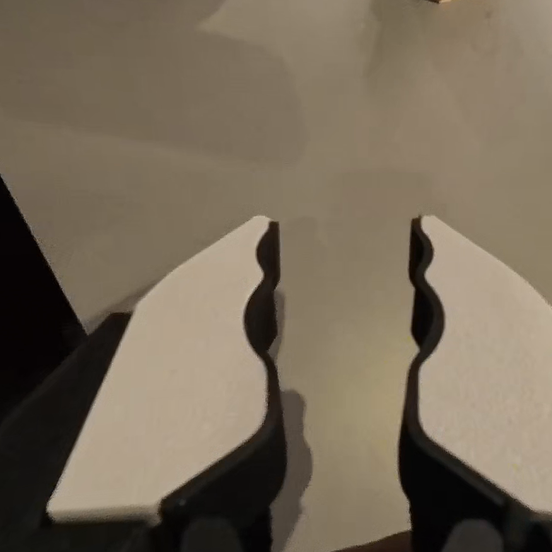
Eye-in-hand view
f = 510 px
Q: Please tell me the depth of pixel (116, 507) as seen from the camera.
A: roughly 6.6cm
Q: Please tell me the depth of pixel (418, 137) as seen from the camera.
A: roughly 22.8cm
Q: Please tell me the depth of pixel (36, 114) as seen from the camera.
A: roughly 19.6cm
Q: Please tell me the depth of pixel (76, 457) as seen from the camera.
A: roughly 7.3cm
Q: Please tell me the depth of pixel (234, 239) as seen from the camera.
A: roughly 11.6cm
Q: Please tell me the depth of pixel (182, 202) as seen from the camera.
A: roughly 19.6cm
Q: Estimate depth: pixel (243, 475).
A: roughly 7.1cm
